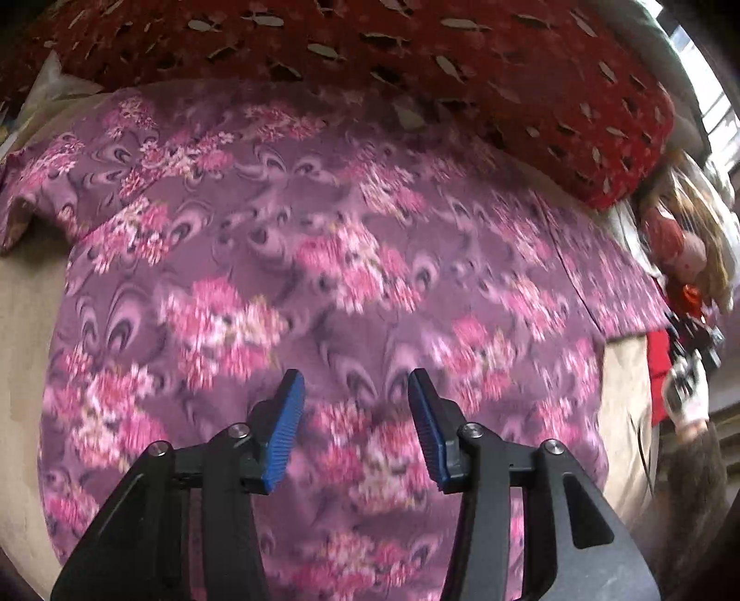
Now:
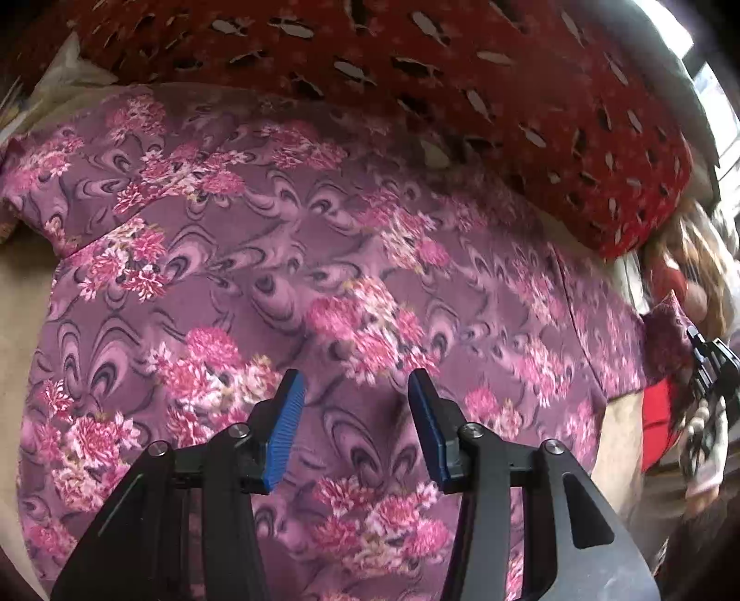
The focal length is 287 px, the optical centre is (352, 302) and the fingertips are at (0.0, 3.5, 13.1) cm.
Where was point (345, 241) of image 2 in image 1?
[327, 195]
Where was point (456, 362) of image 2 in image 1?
[441, 295]
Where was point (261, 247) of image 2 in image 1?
[253, 207]
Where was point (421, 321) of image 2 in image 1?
[404, 259]
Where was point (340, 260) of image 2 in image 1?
[323, 210]
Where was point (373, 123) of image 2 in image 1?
[348, 95]
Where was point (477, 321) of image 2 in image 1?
[460, 260]
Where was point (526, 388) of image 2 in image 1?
[517, 320]
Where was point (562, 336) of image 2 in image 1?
[552, 276]
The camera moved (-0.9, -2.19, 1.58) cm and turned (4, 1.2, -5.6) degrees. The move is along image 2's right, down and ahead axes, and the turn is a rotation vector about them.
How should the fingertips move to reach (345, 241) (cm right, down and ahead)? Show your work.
Match in image 1: (327, 195)
Lens distortion: too large to triangulate
Estimated depth ~ 15.5 cm
Right of the camera = (x - centre x) * depth / focal length = (345 - 352) * 15.5 / 287 = -0.4 cm
Down from the camera = (y - centre y) * depth / focal length = (241 - 302) * 15.5 / 287 = -3.3 cm
Offset = (right, down, depth) - fingertips = (-0.4, -3.3, 15.5) - (0.0, 3.5, 13.1) = (-0.4, -6.8, 2.4) cm
Between the fingers? no
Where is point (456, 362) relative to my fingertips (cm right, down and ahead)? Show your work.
Match in image 1: (441, 295)
Lens distortion: too large to triangulate
Estimated depth ~ 15.5 cm
Right of the camera ~ 6.0 cm
Down from the camera ~ 3.5 cm
Offset = (right, down, depth) - fingertips = (6.0, 3.5, 15.5) - (0.0, 3.5, 13.1) = (6.0, 0.0, 2.4) cm
Between the fingers? no
